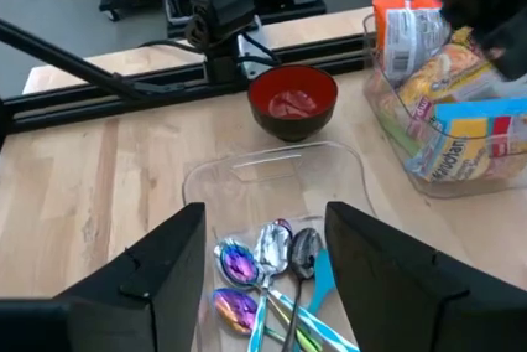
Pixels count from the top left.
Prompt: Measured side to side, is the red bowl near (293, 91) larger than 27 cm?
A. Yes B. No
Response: B

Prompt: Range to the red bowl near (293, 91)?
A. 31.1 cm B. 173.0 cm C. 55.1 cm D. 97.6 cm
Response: C

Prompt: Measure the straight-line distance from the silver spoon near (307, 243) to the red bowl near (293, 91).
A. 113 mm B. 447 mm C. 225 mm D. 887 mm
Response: C

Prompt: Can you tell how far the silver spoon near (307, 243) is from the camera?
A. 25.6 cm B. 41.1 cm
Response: B

